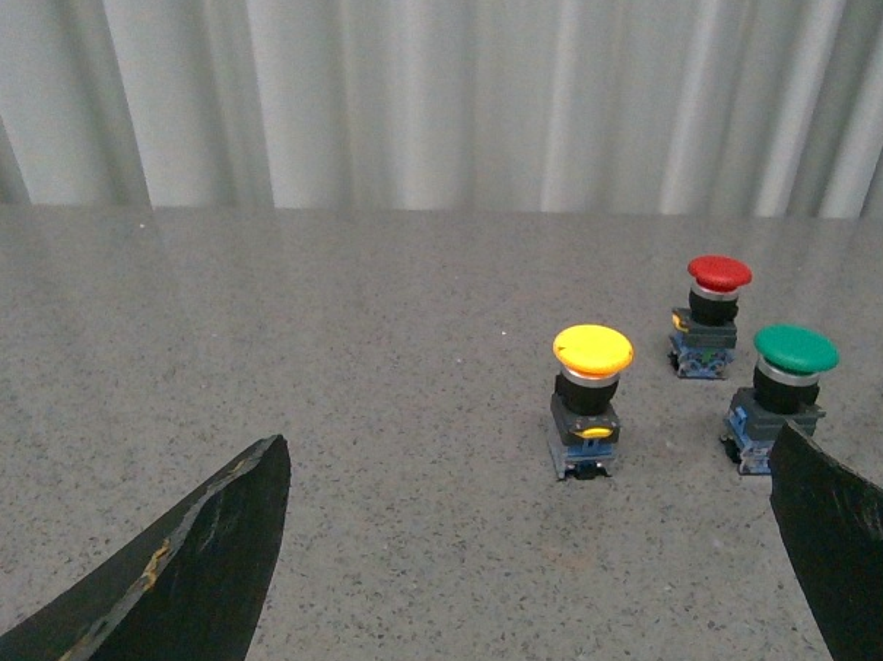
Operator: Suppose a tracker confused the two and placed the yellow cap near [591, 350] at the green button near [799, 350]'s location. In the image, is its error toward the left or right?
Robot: Right
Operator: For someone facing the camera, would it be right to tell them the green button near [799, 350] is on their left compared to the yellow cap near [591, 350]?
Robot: Yes
